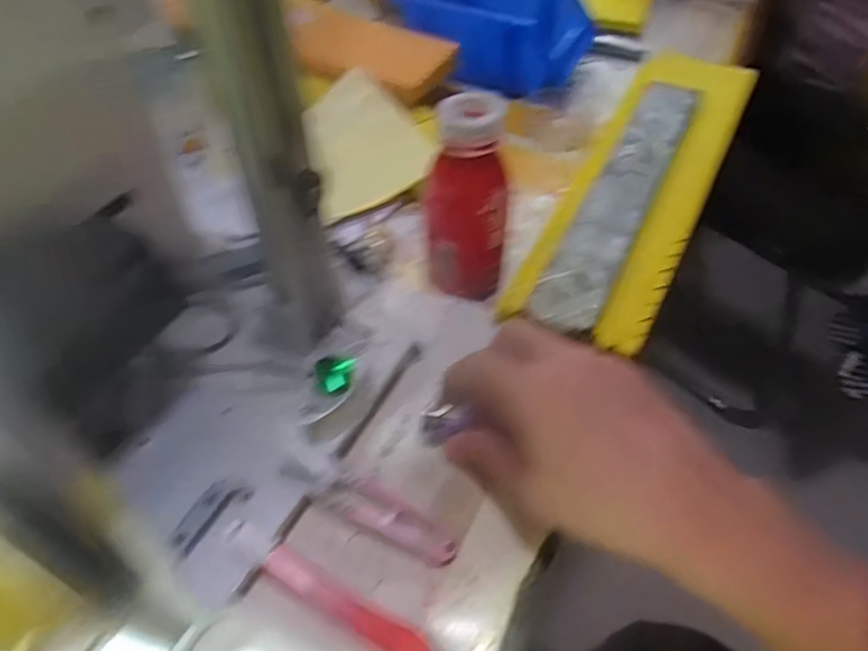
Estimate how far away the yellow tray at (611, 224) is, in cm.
46.4
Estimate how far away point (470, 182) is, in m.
0.400
